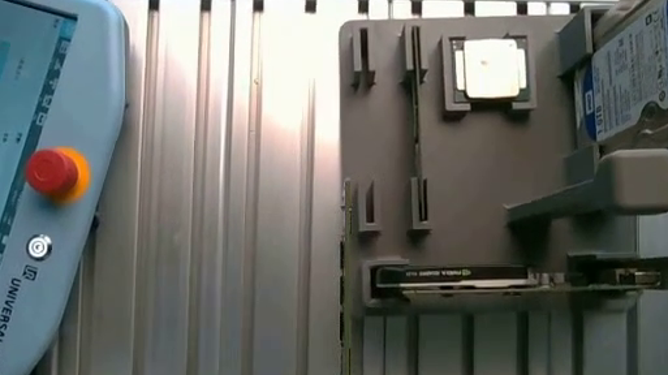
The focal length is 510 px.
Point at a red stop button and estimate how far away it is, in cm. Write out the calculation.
Location: (52, 173)
Edge pixels: (42, 193), (63, 151)
Span in pixels = √((63 − 42)² + (193 − 151)²) = 47 px
True span ≈ 2.9 cm
Depth = focal length × true span ÷ span in pixels = 510 × 2.9 ÷ 47 = 31.5 cm
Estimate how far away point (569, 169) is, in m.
0.363
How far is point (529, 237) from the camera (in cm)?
36.6
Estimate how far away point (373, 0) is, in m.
0.385
